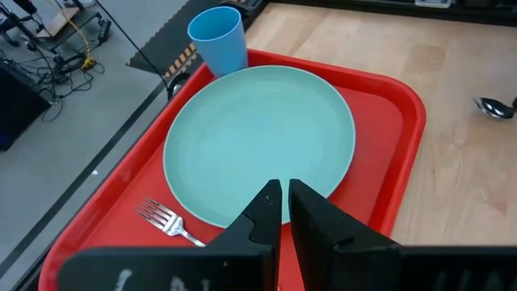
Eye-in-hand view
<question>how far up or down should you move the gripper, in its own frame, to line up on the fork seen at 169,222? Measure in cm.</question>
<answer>The gripper should go 14.6cm down.</answer>
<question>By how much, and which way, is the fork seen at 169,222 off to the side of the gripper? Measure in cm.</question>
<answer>Roughly 12.7cm to the left.</answer>
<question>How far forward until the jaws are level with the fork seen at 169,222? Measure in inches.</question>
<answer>7.1in along the approach axis.</answer>
